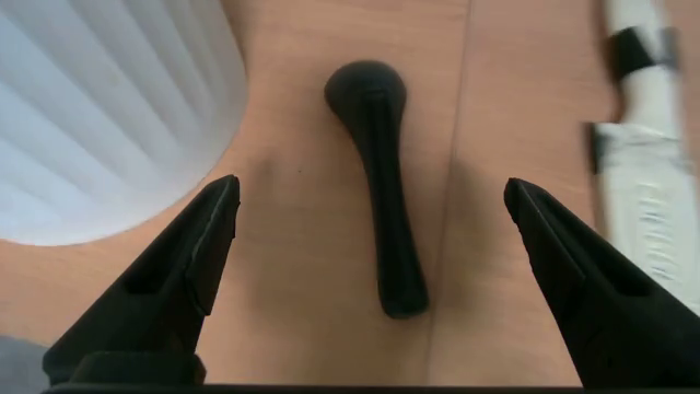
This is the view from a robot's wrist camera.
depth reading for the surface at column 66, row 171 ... 144 mm
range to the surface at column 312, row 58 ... 255 mm
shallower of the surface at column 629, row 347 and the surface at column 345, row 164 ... the surface at column 629, row 347
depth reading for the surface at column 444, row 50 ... 284 mm
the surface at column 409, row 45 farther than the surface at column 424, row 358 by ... 98 mm
